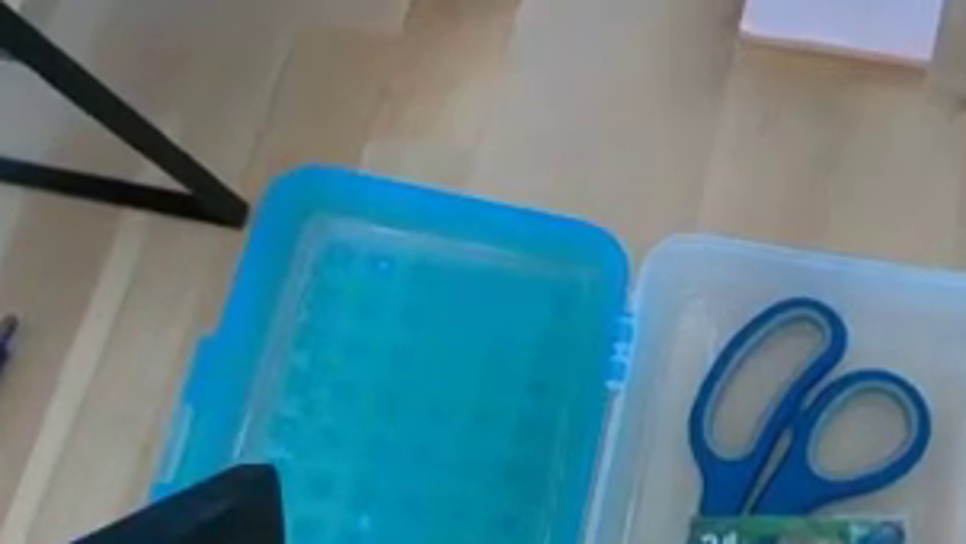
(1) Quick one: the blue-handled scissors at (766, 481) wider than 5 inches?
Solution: No.
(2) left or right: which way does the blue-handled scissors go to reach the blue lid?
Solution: Left.
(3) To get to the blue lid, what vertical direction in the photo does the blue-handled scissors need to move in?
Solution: Up.
